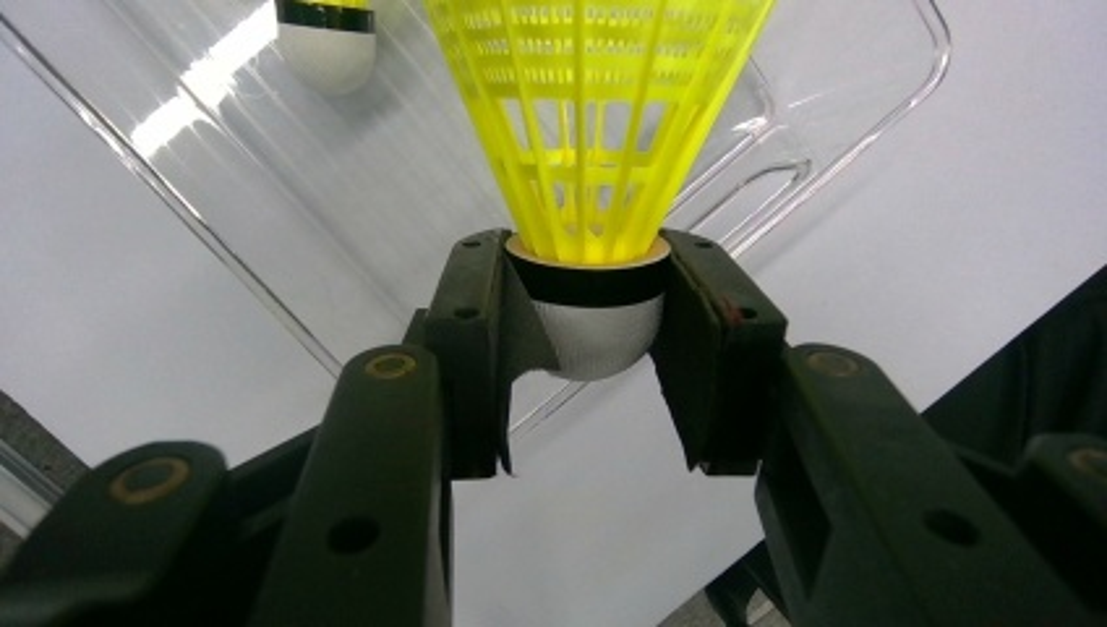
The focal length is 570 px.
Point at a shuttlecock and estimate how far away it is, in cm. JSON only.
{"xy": [325, 30], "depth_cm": 15.6}
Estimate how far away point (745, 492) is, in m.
0.233
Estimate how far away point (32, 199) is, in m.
0.179
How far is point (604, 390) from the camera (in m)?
0.217
